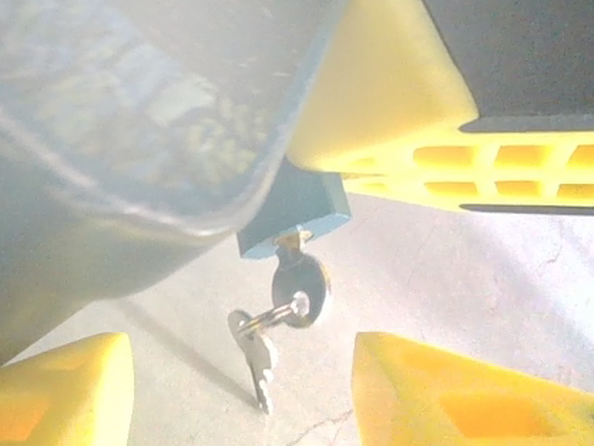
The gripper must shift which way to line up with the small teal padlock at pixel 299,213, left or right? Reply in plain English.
Right, judging by the image.
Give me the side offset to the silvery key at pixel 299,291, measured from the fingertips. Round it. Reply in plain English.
Around 1 centimetre right.
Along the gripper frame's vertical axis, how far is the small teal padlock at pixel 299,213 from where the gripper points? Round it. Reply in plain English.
A correction of 2 centimetres up.
